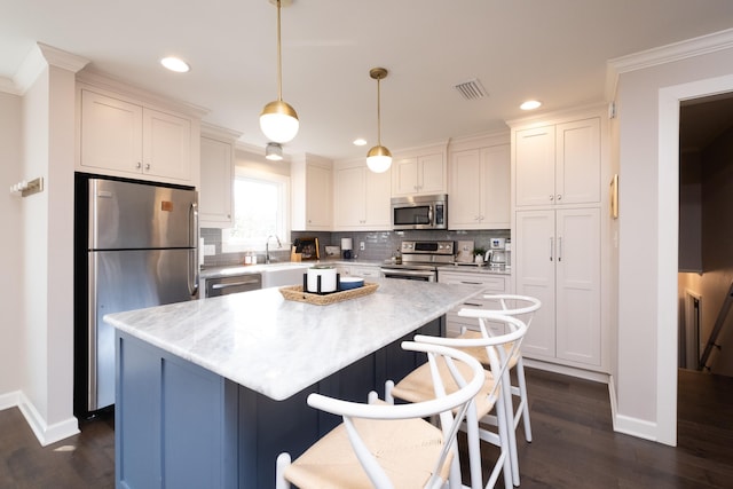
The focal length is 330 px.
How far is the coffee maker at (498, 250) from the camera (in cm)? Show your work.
Endpoints: (498, 237), (498, 267)
Physical size ≈ 34.3 cm
Size in the image = 267 - 237 = 30 px
Distance from the camera = focal length * physical size / size in the image = 330 * 34.3 / 30 = 377.3 cm
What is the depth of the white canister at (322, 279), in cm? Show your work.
Endpoints: (306, 279), (338, 279)
Physical size ≈ 17.8 cm
Size in the image = 338 - 306 = 32 px
Distance from the camera = focal length * physical size / size in the image = 330 * 17.8 / 32 = 183.6 cm
